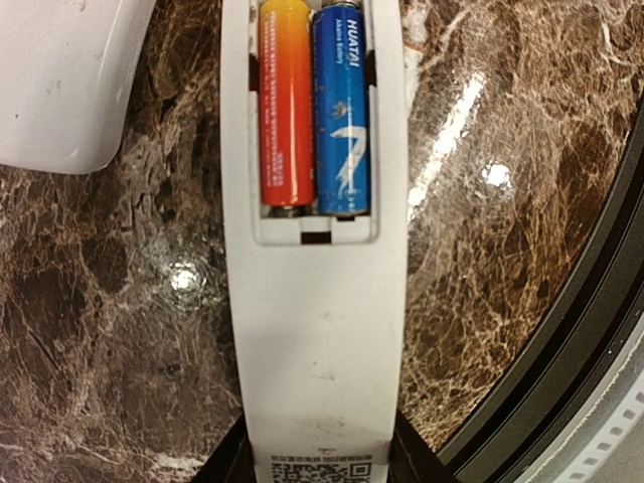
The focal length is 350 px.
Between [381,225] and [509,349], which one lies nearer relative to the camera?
[381,225]

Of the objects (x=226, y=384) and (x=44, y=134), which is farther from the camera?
(x=226, y=384)

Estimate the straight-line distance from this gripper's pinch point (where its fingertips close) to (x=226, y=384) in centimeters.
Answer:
3.1

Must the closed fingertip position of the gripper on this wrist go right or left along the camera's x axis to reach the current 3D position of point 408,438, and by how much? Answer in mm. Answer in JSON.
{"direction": "right", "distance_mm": 21}

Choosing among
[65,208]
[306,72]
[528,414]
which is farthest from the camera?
[528,414]

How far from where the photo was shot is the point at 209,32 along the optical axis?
7.4 centimetres

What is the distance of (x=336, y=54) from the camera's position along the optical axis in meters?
0.057

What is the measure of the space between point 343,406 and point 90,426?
0.104 meters

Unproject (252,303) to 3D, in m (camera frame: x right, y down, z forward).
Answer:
(-0.012, 0.012, 0.065)

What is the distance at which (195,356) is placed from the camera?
94 millimetres

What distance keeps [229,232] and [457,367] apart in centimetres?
8.2

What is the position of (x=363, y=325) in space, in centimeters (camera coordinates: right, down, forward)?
(1.0, 1.6, 6.6)

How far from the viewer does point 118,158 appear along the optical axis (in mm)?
80

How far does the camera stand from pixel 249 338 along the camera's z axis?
6.6 centimetres

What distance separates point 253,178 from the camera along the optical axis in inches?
2.44

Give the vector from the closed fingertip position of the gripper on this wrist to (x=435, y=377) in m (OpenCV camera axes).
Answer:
(0.036, -0.012, 0.006)

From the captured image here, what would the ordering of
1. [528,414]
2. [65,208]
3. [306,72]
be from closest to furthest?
[306,72]
[65,208]
[528,414]

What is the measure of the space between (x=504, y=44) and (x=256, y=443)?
12.4 centimetres

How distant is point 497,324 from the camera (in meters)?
0.095

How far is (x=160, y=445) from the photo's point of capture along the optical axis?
102mm

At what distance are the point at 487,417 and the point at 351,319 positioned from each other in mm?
84

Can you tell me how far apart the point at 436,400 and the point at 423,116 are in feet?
0.287

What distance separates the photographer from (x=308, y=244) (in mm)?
64

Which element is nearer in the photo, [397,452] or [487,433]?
[397,452]

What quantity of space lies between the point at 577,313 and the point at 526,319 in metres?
0.025

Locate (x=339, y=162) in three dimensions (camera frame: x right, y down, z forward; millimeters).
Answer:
(5, -14, 61)

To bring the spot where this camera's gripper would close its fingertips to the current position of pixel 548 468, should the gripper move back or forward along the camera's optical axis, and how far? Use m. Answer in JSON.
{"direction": "forward", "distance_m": 0.018}
